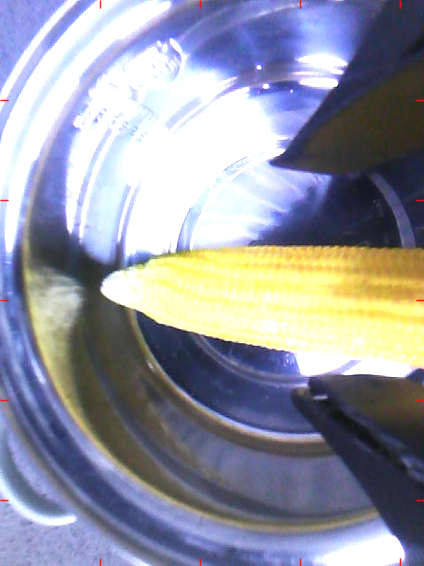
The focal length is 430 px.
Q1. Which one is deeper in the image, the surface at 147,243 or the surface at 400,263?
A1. the surface at 147,243

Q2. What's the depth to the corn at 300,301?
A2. 15.7 cm

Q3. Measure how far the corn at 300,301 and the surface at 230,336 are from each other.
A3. 3.6 cm

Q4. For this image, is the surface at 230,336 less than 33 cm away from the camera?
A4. yes

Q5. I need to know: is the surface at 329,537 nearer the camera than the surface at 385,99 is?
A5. no

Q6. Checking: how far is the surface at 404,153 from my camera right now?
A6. 10.4 cm

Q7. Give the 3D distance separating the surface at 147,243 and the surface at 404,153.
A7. 16.1 cm

